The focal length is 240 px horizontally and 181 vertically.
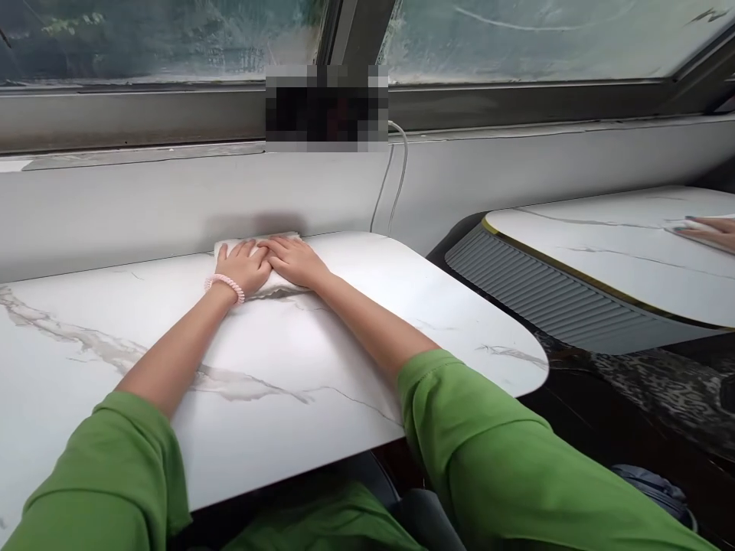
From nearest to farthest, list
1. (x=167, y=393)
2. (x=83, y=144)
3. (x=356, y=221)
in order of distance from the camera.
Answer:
(x=167, y=393) < (x=83, y=144) < (x=356, y=221)

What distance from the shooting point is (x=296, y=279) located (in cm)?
34.0

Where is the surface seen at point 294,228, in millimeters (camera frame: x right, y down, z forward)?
(-134, -127, 480)

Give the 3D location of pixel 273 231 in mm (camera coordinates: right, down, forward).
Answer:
(-169, -116, 451)

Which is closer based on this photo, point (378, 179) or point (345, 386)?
point (345, 386)

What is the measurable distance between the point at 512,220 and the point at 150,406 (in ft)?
2.789

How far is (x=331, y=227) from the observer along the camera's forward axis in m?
0.550

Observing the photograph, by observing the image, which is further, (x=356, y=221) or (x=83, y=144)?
(x=356, y=221)

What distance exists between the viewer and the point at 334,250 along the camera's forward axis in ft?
1.634

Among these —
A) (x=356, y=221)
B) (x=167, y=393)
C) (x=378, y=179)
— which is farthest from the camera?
(x=356, y=221)

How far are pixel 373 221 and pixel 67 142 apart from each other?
575 mm

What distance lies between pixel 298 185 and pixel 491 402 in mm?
412

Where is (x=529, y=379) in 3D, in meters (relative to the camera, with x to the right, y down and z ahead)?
(0.171, 0.162, 0.389)

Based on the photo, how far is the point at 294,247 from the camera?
0.393 m

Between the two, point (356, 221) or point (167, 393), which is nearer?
point (167, 393)

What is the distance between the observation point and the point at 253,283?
313 mm

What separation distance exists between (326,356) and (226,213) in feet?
1.056

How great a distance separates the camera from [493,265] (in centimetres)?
72.3

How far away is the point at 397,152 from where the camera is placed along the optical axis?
1.519ft

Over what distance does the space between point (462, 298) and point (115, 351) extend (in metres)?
0.501

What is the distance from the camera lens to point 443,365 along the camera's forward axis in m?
0.250

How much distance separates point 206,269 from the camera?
358mm

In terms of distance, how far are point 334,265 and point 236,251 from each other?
18.2 cm
